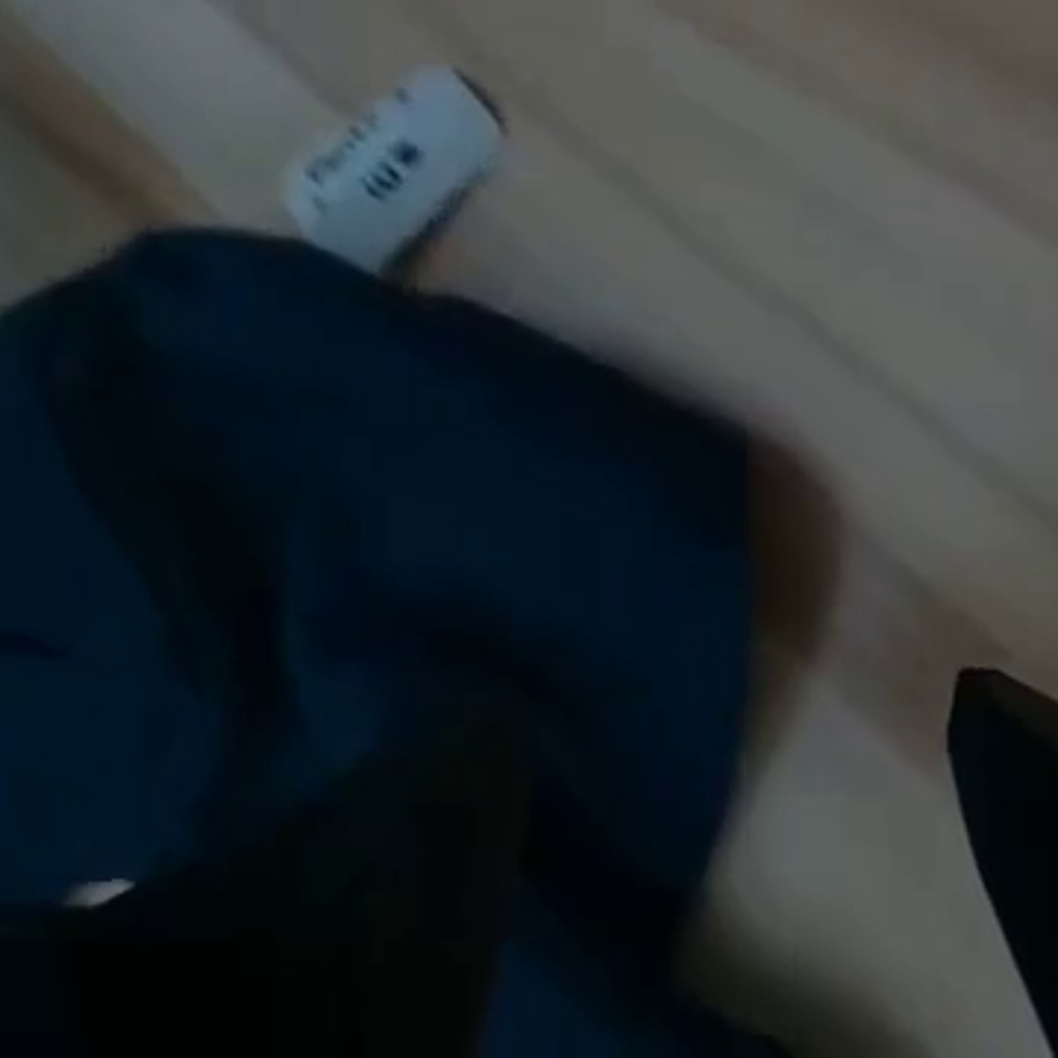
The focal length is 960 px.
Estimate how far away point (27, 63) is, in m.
0.298
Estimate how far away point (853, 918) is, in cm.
18.2
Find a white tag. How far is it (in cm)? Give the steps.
Location: (395, 163)
Opposite edges: (313, 245), (477, 89)
Size in the image = √((477 − 313)² + (245 − 89)²) = 226 px
True size ≈ 5.2 cm
Distance from the camera = focal length × true size / size in the image = 960 × 5.2 / 226 = 22.1 cm
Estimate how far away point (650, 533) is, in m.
0.187
